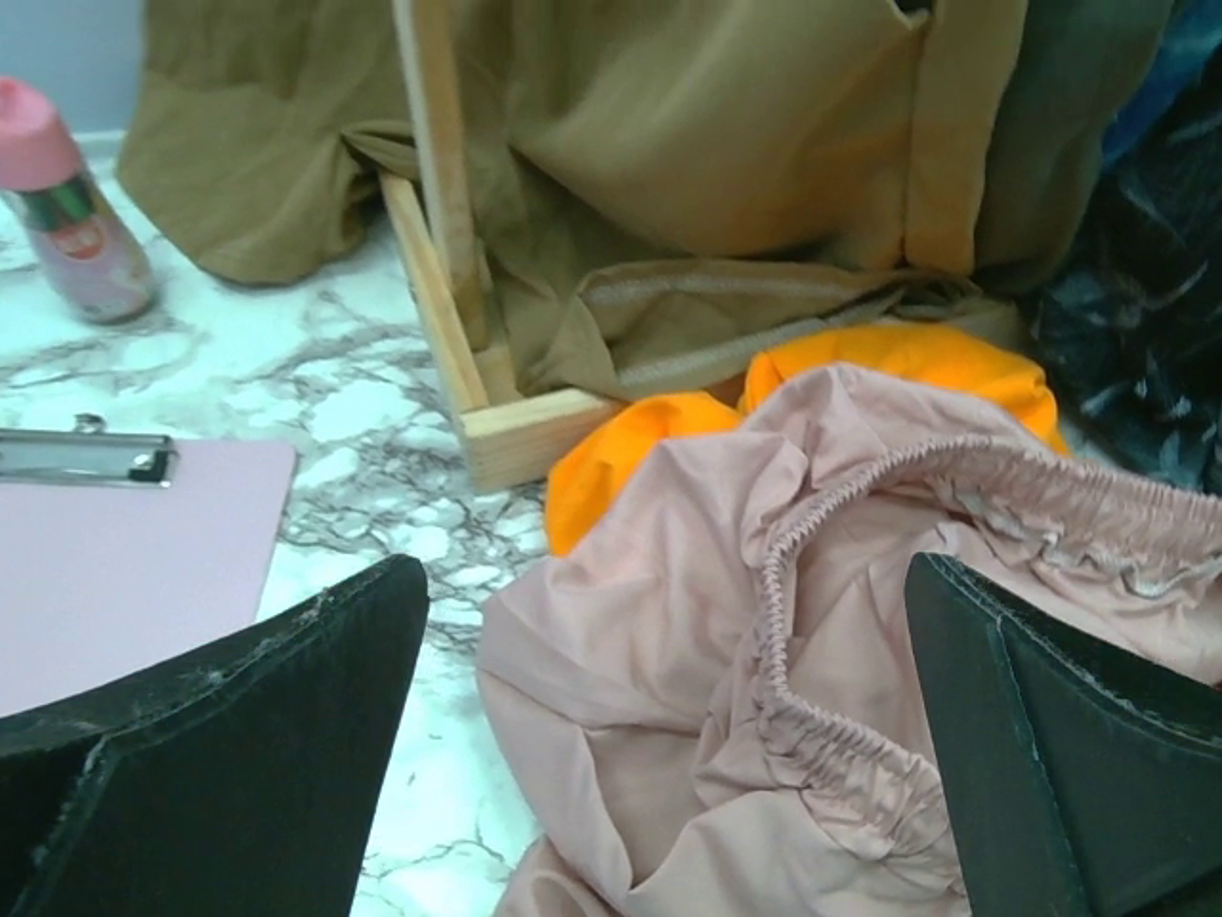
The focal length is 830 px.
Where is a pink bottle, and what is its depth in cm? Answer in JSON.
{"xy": [8, 128], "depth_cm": 38.1}
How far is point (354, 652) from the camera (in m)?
0.116
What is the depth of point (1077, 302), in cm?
48.3
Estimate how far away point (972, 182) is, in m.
0.364
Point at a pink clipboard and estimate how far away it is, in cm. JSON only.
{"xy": [81, 539], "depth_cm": 39.6}
